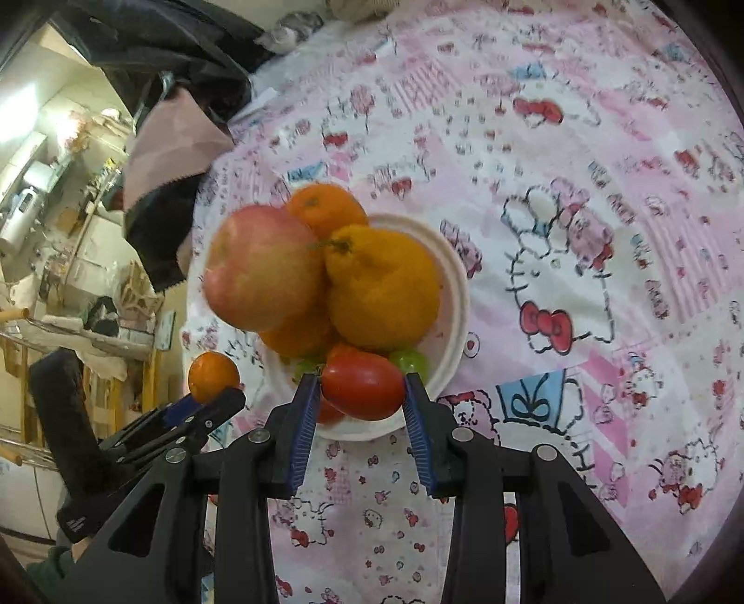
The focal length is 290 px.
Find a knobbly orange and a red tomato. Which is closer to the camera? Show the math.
Knobbly orange: pixel (384, 286), depth ≈ 16.7 cm
Red tomato: pixel (363, 384), depth ≈ 11.4 cm
Depths: 11.4 < 16.7
Closer: red tomato
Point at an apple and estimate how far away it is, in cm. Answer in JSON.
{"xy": [263, 267], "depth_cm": 14.2}
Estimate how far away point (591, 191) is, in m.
0.16
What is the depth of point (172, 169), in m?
0.41
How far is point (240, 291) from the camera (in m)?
0.14
